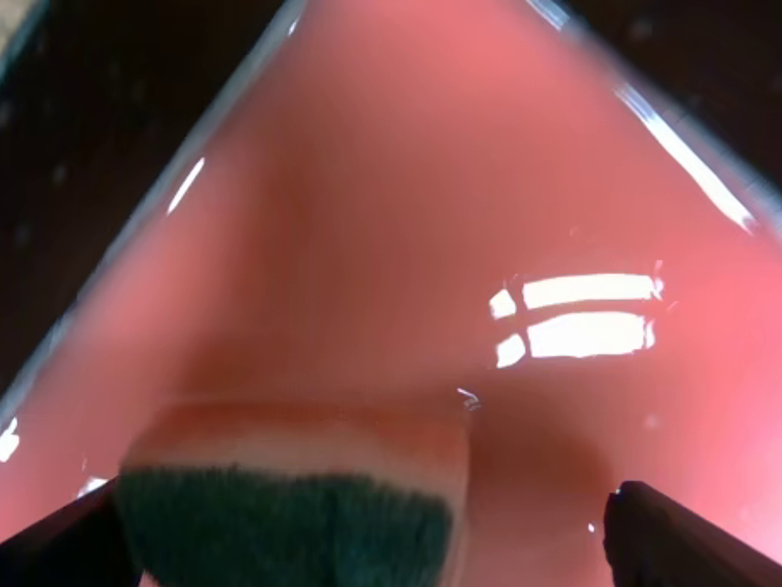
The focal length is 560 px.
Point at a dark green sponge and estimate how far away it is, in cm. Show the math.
Pixel: (259, 545)
Edges: (130, 542), (449, 542)
Span in the image = 449 - 130 = 319 px
Physical span: about 4.8 cm
Distance = focal length * physical span / span in the image = 560 * 4.8 / 319 = 8.4 cm
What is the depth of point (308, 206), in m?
0.094
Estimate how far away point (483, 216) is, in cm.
9.5
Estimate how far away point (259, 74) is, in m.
0.090
